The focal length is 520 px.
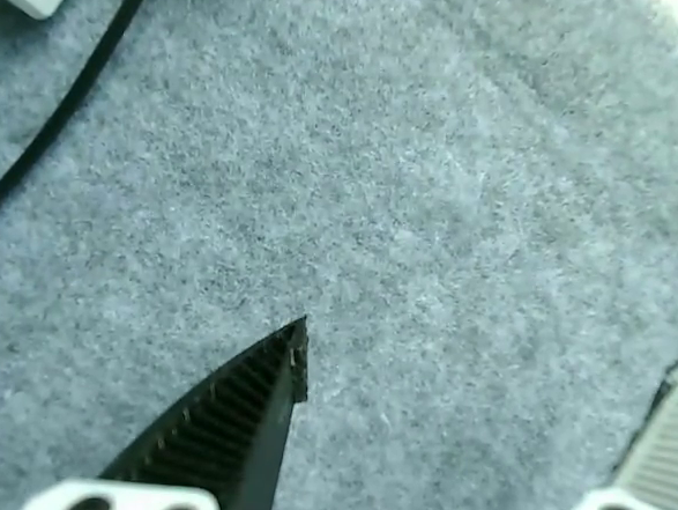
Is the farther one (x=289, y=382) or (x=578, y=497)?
(x=578, y=497)

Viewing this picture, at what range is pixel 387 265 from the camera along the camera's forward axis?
0.134 metres

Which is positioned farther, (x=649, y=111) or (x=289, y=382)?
(x=649, y=111)

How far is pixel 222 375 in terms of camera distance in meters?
0.105

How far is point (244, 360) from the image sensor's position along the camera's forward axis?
0.362 ft

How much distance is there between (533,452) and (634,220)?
0.066 metres

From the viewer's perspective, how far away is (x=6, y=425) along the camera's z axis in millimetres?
133

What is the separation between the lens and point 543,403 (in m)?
0.137

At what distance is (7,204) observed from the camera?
0.130 m

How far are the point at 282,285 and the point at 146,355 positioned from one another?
3.9 cm

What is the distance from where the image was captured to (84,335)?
13.2 cm

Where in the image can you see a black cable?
[58, 118]

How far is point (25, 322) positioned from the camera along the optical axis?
0.432 feet

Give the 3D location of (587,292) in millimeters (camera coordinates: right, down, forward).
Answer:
(65, 10, 136)

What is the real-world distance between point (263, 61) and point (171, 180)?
37 millimetres

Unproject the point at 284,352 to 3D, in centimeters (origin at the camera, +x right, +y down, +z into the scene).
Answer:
(-1.2, 2.2, 11.5)

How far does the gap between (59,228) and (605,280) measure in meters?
0.140
